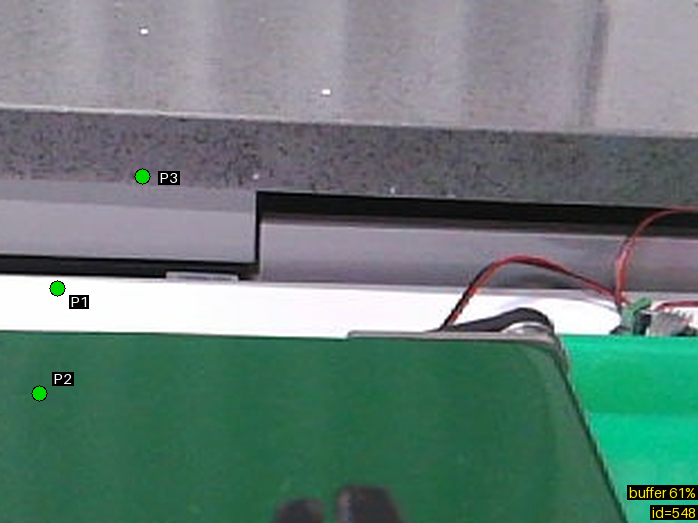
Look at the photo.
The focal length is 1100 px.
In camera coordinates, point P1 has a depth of 56.2 centimeters.
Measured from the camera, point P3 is 54.2 centimeters away.
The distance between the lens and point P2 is 35.0 centimeters.
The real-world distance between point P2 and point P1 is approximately 22.0 centimeters.
